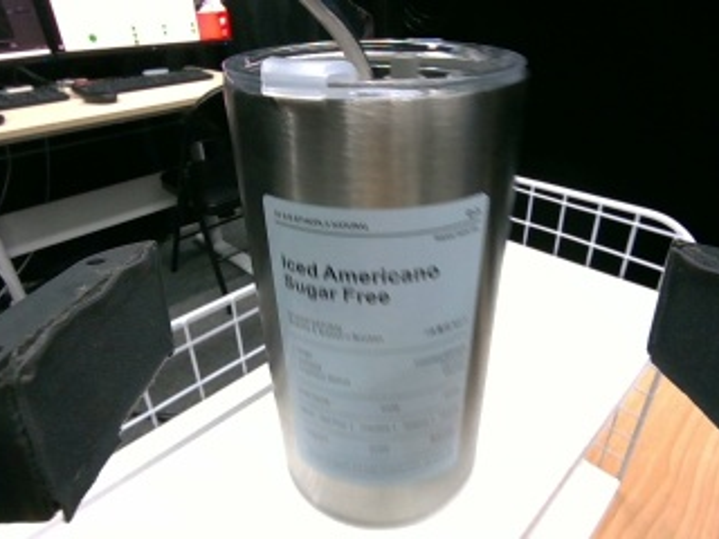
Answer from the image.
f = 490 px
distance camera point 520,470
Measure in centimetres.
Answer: 20.6
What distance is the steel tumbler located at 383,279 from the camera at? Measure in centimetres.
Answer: 12.9
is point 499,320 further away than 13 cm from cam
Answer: yes
